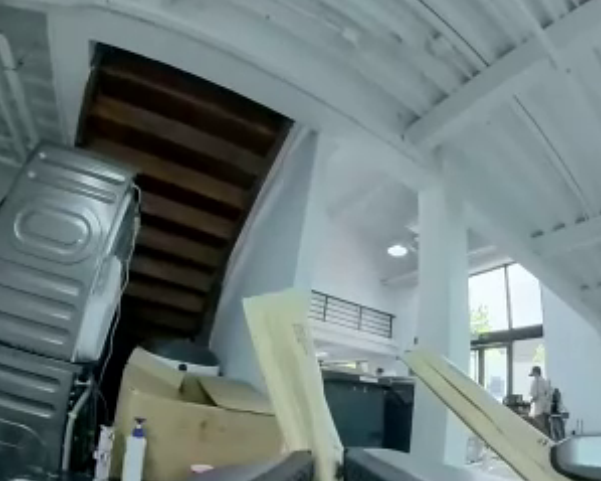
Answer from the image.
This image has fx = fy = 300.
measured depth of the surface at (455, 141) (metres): 2.03
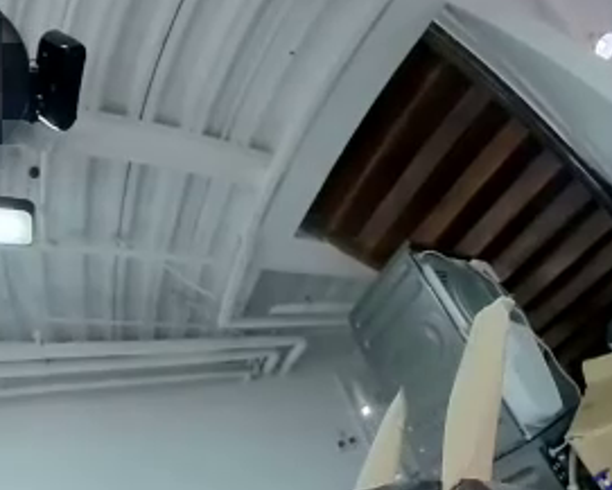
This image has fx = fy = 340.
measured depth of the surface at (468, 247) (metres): 1.98
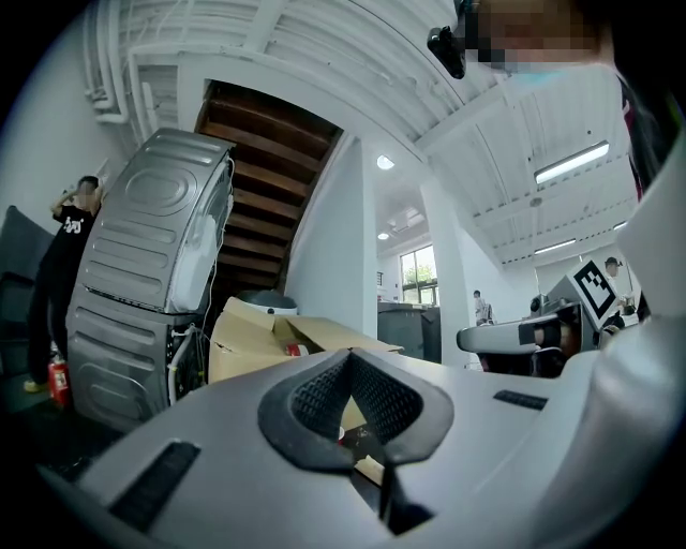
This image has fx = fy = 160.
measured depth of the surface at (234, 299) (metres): 0.70
